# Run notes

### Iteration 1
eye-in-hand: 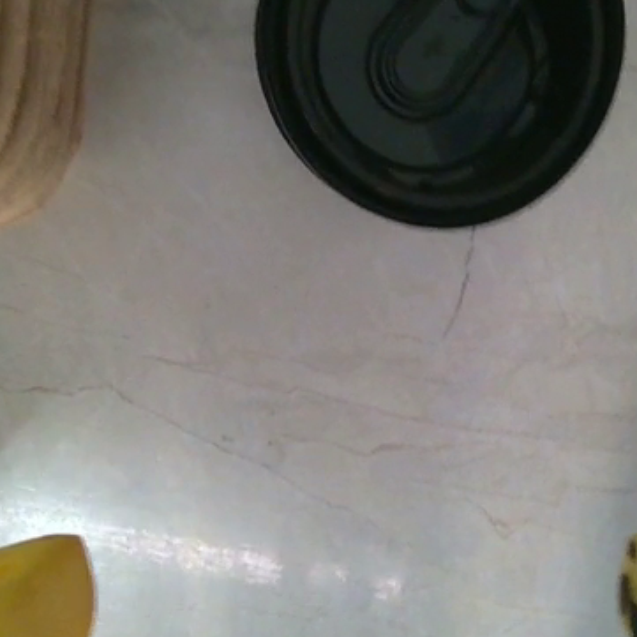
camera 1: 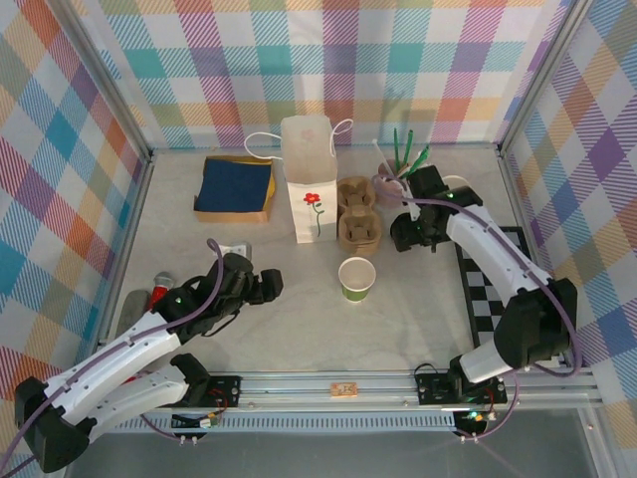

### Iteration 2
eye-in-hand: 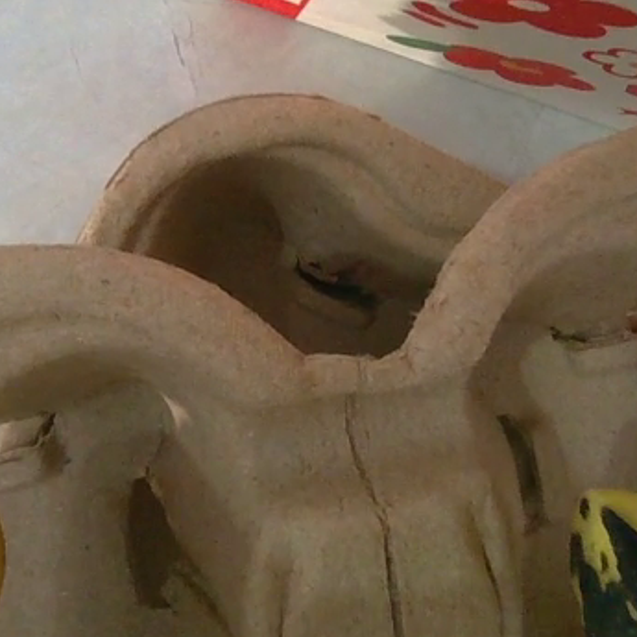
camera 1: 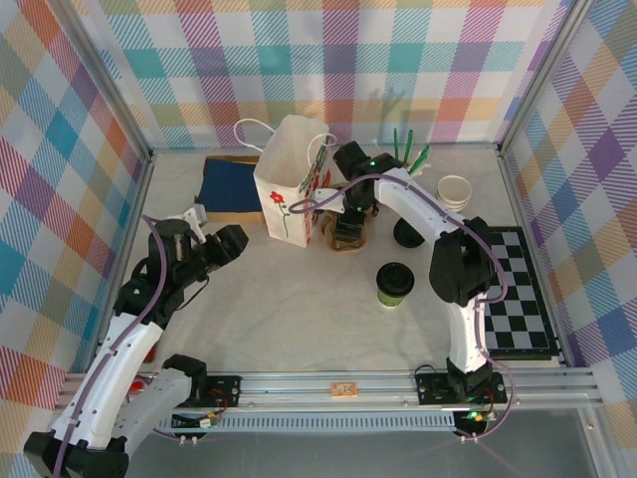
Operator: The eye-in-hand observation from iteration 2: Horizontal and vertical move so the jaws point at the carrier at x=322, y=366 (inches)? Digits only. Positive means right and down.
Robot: 0.2, -0.9
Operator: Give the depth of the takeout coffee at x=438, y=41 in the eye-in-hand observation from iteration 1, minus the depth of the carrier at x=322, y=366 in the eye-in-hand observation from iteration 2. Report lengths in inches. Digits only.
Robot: 3.9
